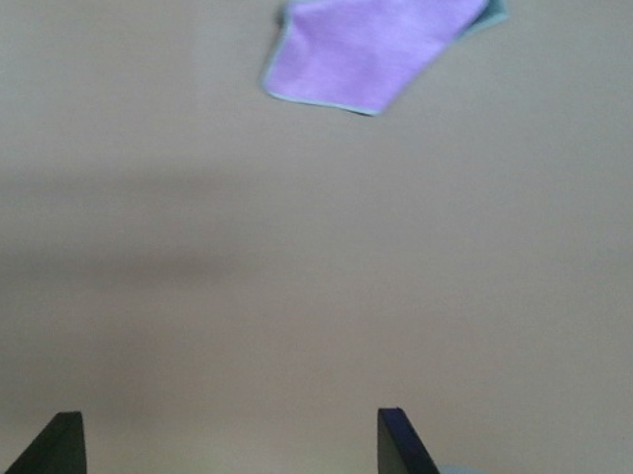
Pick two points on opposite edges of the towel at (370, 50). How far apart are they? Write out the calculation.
Physical span ≈ 23.4 cm
Opposite edges: (265, 68), (467, 34)
Apparent span = √((467 - 265)² + (68 - 34)²) = 205 px
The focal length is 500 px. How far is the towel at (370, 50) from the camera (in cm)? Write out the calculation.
Distance from the camera = focal length × physical span / apparent span = 500 × 23.4 / 205 = 57.1 cm
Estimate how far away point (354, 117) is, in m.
0.588
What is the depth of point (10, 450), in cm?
69.7
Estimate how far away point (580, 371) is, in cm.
66.8
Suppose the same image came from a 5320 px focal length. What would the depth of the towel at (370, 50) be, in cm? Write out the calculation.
Distance from the camera = focal length × physical span / apparent span = 5320 × 23.4 / 205 = 607.3 cm
